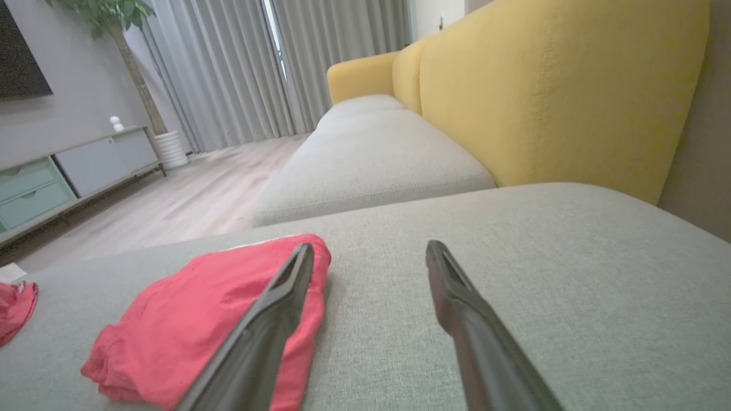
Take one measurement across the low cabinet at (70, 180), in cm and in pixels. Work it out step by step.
Physical size: about 36.1 cm
Edge pixels: (58, 151), (81, 203)
Size in the image = sqrt((81 - 58)^2 + (203 - 151)^2) = 57 px
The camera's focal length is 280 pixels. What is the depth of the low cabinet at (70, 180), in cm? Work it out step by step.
Distance from the camera = focal length * physical size / size in the image = 280 * 36.1 / 57 = 177.3 cm
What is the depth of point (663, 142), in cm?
49.5
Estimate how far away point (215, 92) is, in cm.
335.6
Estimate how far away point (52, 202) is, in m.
1.707
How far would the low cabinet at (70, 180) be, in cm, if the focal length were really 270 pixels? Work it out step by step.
Distance from the camera = focal length * physical size / size in the image = 270 * 36.1 / 57 = 171.0 cm
